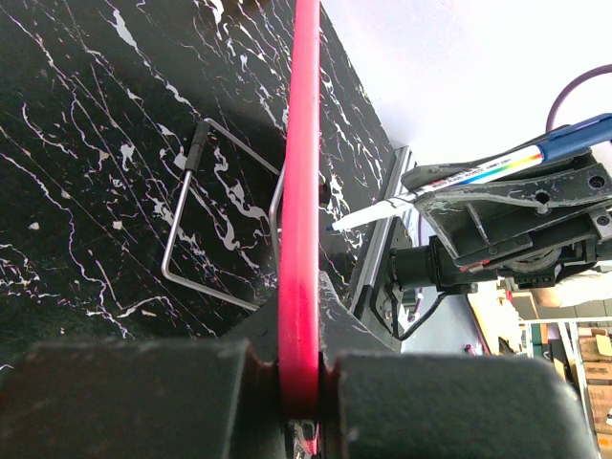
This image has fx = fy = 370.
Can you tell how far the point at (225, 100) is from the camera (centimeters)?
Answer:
36.2 centimetres.
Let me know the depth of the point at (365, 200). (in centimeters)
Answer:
57.3 centimetres.
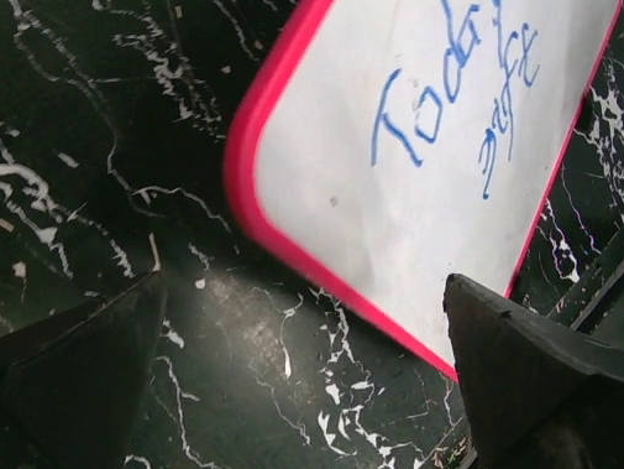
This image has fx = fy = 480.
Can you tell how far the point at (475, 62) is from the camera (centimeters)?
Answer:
20.0 centimetres.
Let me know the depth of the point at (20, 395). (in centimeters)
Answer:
7.7 centimetres.
